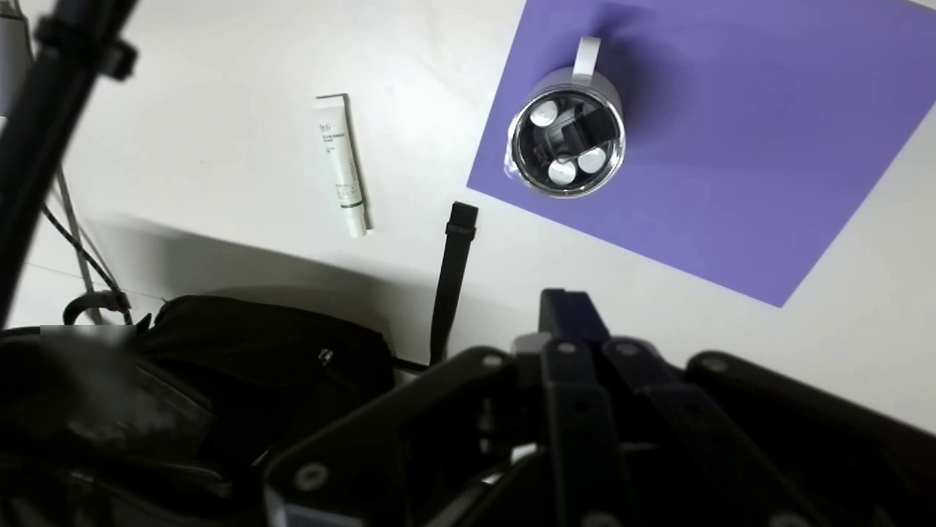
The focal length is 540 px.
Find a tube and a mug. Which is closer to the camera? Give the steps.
Tube: pixel (338, 158), depth ~ 53.3 cm
Mug: pixel (570, 143), depth ~ 39.8 cm
Compare the depths: 39.8 < 53.3
Answer: mug
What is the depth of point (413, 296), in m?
0.613
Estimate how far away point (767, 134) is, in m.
0.452
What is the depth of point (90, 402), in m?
0.456
